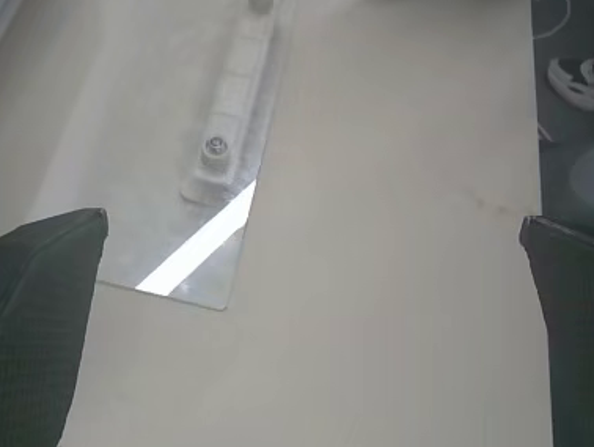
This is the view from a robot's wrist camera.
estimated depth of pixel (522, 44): 335 mm
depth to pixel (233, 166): 284 mm
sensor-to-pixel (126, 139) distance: 285 mm
